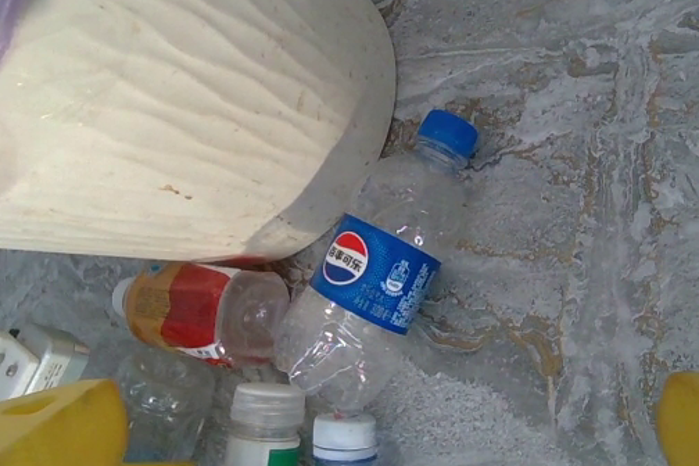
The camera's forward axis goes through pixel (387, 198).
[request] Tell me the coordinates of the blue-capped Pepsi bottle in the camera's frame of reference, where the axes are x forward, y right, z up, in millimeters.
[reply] (255, -4, -39)
